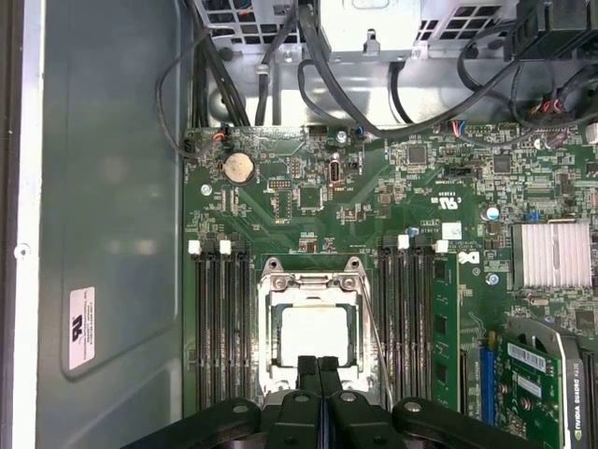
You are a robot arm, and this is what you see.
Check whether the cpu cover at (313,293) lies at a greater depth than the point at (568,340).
yes

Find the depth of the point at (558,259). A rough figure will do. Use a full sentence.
Seen from the camera, the point at (558,259) lies at a depth of 24 cm.

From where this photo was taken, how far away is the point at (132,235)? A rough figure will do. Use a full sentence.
The range from the camera to the point at (132,235) is 19 cm.

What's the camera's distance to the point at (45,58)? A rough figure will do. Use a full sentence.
In camera coordinates, the point at (45,58) has a depth of 11 cm.

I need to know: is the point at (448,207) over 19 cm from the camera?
yes

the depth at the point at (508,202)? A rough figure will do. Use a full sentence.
The depth of the point at (508,202) is 25 cm.

